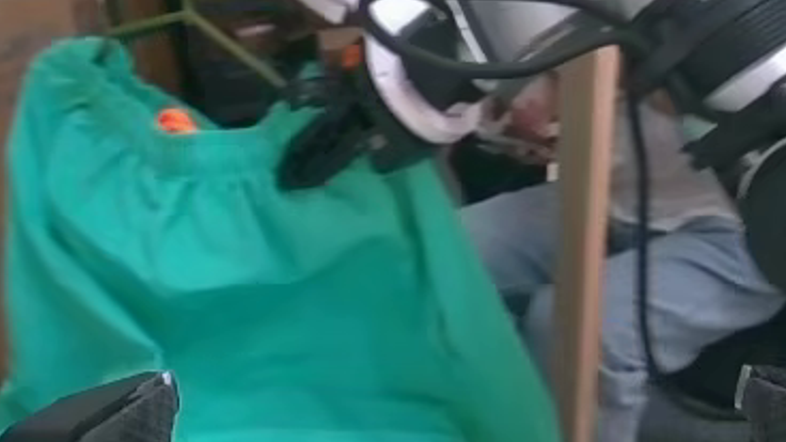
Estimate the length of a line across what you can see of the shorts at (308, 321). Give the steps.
Physical size ≈ 32.1 cm
Edges: (2, 260), (534, 366)
Size in the image = √((534 − 2)² + (366 − 260)²) = 542 px
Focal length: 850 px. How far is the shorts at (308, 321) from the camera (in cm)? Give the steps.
Depth = focal length × physical size ÷ size in the image = 850 × 32.1 ÷ 542 = 50.3 cm
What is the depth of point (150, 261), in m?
0.472
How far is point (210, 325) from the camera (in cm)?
48.2
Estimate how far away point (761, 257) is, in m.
0.325
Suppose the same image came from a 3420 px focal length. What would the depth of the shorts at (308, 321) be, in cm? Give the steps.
Depth = focal length × physical size ÷ size in the image = 3420 × 32.1 ÷ 542 = 202.5 cm
